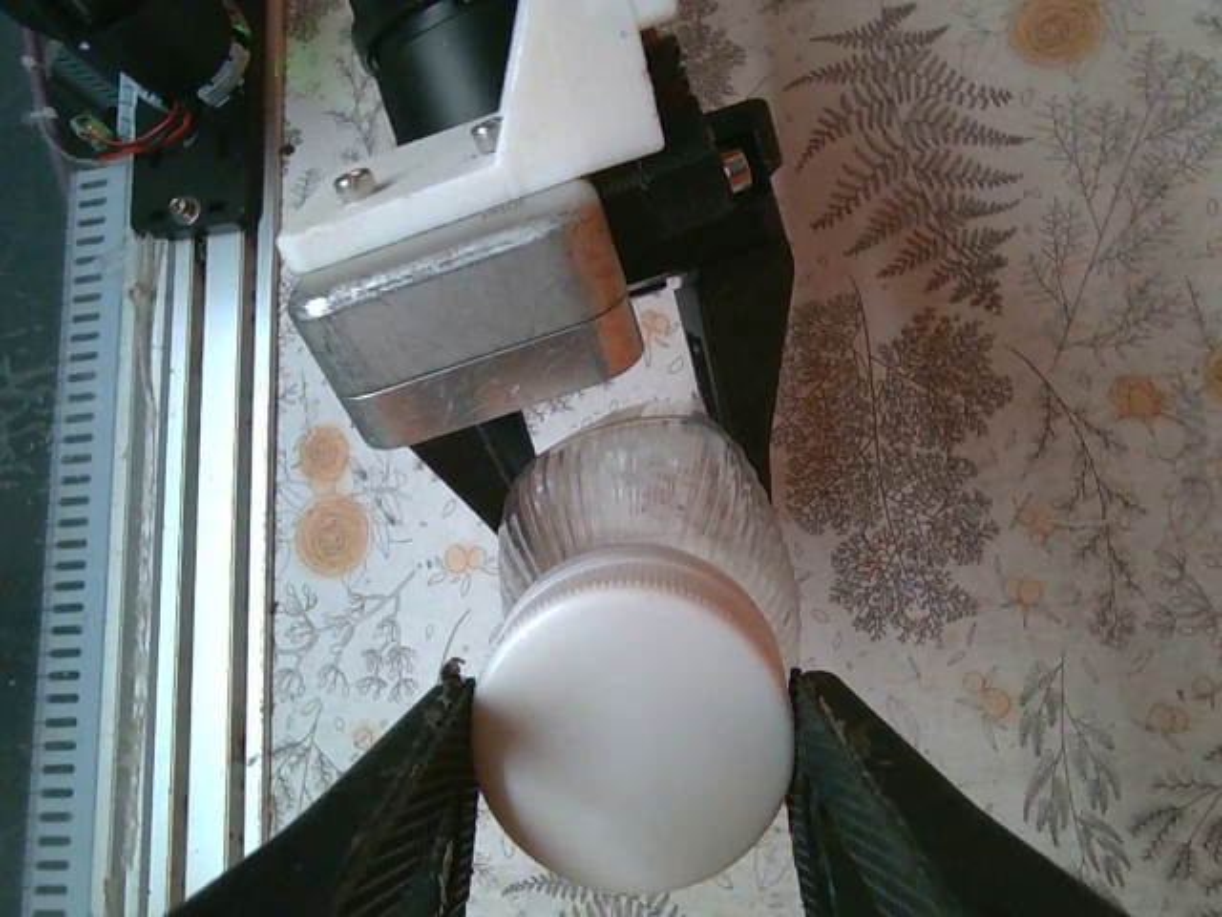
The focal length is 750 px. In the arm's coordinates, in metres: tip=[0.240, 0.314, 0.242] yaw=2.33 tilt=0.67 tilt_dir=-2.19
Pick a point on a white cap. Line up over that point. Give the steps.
White cap: at (634, 721)
Where the gripper would land: (629, 714)
Error right in the image ≈ 0.002 m
Error up in the image ≈ 0.001 m
Image right, in the arm's axes = (cos(yaw), sin(yaw)) = (cos(2.33), sin(2.33)) = (-0.688, 0.725)
Image up, in the arm's axes = (-sin(yaw), cos(yaw)) = (-0.725, -0.688)
Move = error right * image right + error up * image up = 0.002 * (-0.688, 0.725) + 0.001 * (-0.725, -0.688) = (-0.002, 0.001) m
Target = tip + move = (0.240, 0.314) + (-0.002, 0.001) = (0.238, 0.315) m
Length of the move = sqrt((-0.002)^2 + 0.001^2) = 0.002 m
Lined up already (within 0.02 m)? 0.002 < 0.02, so yes
